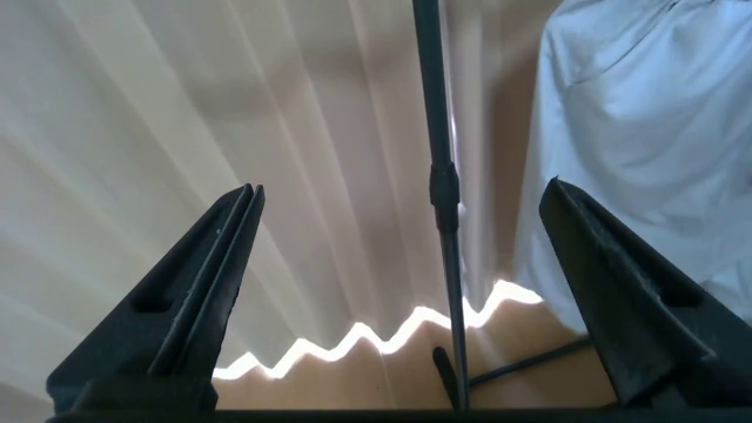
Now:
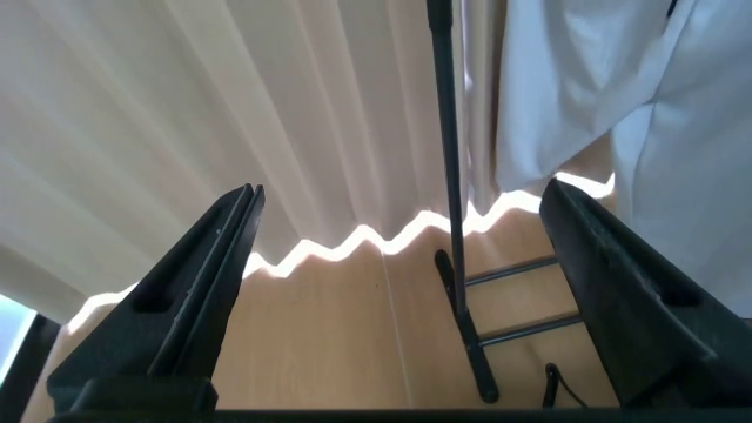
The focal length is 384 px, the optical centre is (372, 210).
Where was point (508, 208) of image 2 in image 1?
[503, 300]
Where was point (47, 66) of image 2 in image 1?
[54, 225]
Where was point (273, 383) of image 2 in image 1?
out of view
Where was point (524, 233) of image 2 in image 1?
[521, 329]
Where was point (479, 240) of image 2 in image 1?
[476, 336]
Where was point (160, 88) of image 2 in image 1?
[166, 236]
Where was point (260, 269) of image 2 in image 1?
[255, 368]
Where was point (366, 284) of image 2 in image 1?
[365, 386]
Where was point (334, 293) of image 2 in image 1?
[333, 396]
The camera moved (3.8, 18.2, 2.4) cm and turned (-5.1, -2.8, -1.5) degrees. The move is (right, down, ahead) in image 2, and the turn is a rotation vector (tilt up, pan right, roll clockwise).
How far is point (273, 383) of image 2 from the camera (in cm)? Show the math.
Same point in image 1: out of view, so can't triangulate
Depth by eye ≈ 93.2 cm
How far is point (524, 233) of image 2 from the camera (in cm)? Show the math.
Same point in image 1: (521, 329)
Lens distortion: small
With the camera's turn undone = (521, 329) rotated by (5.1, 2.8, 1.5) degrees = (536, 298)
Disparity in y = 298 - 233 = 65 px
Pixels from centre = 298 - 210 = 88 px
Depth = (focal length · move down - pixels from centre · move ahead) / disparity = (384 · 18.2 - 88 · 2.4) / 65 = (6988.8 - 211.2) / 65 = 6777.6 / 65 = 104.3 cm
